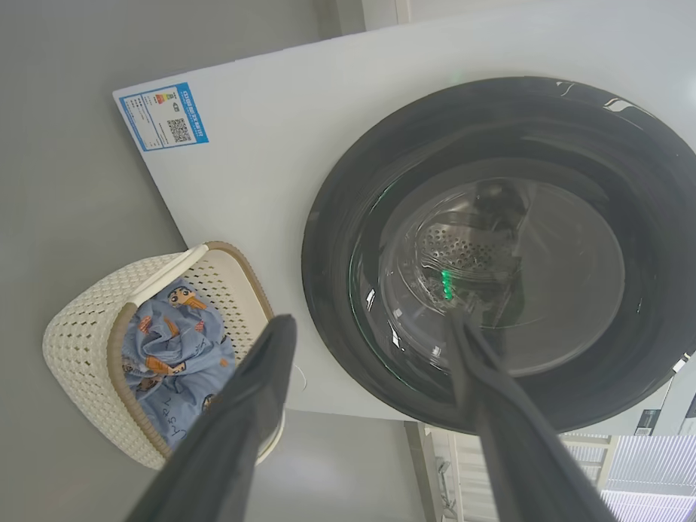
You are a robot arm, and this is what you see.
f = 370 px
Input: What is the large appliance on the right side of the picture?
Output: A front-loading washing machine
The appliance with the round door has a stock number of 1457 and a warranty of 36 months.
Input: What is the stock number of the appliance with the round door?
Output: Its stock number is 1457.
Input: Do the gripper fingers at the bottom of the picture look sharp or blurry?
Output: They look blurry.
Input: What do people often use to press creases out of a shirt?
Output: An iron
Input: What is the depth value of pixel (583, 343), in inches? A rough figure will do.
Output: 18 in
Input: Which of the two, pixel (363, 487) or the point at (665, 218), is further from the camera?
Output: pixel (363, 487)
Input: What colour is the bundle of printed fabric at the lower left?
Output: Light blue
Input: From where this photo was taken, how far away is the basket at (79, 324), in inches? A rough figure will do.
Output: 15 in
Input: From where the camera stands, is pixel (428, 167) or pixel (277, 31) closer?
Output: pixel (428, 167)
